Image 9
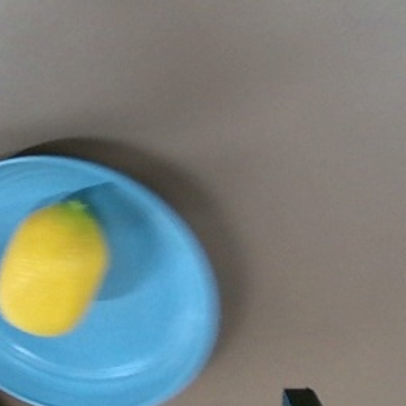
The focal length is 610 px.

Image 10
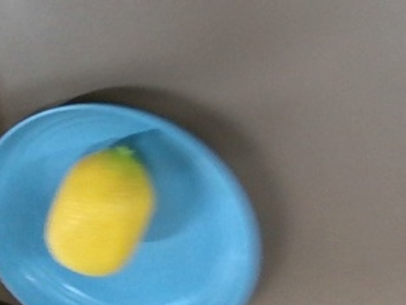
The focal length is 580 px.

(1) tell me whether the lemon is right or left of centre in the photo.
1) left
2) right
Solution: 1
